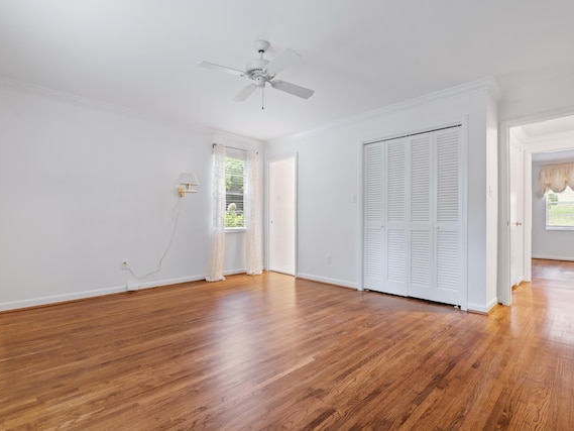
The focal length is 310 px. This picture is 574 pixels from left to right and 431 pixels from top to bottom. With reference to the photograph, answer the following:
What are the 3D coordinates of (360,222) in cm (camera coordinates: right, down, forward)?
(109, 11, 463)

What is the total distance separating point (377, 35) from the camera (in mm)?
2638

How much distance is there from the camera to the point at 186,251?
5149mm

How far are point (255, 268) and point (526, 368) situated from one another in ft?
14.1

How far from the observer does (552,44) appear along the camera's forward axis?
2.77 meters

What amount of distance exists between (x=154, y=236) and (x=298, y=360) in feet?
10.8

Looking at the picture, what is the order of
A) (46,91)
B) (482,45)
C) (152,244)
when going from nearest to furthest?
(482,45)
(46,91)
(152,244)

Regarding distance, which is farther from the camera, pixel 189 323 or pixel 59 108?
pixel 59 108

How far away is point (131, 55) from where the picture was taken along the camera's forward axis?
115 inches

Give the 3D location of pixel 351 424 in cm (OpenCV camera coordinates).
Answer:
(34, 110, 165)

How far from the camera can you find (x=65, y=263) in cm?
393

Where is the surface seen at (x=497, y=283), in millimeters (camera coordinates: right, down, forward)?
(2601, 835, 3880)

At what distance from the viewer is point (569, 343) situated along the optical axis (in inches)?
106

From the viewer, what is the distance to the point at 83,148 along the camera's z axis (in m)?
4.09

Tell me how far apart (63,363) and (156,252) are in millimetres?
2565

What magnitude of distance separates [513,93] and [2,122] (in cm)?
601

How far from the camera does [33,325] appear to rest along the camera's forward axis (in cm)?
309

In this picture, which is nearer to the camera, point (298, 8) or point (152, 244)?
point (298, 8)

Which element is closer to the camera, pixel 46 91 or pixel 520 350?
pixel 520 350

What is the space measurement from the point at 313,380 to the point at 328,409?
317 mm

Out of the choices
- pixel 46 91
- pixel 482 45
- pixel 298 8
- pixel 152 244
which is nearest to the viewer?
pixel 298 8

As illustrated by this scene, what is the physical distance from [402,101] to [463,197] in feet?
4.81

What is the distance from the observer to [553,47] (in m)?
2.83
